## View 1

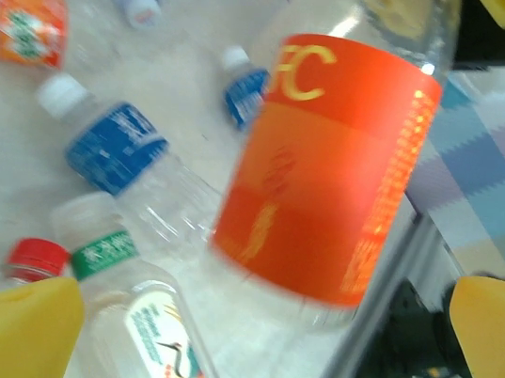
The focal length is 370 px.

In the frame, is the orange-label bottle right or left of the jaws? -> right
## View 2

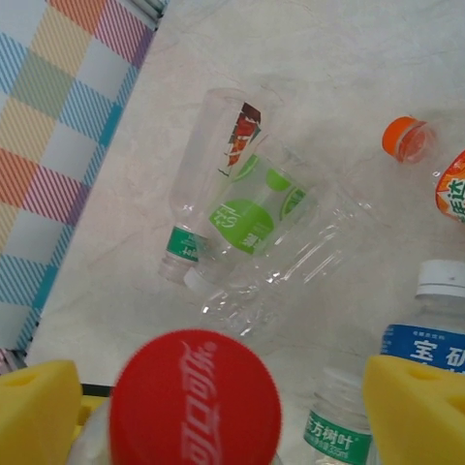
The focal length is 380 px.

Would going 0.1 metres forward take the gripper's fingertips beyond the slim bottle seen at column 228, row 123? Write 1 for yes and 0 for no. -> 0
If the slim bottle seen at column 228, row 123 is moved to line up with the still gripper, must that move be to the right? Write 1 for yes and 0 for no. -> 0
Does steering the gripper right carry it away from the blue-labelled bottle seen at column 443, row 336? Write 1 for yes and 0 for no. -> 0
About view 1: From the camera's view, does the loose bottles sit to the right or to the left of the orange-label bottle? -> left
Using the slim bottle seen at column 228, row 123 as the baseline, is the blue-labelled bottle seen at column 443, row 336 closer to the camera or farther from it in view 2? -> closer
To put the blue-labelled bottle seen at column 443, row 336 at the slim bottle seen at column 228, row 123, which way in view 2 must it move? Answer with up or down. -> up
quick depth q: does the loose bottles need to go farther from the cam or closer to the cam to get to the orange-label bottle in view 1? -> closer
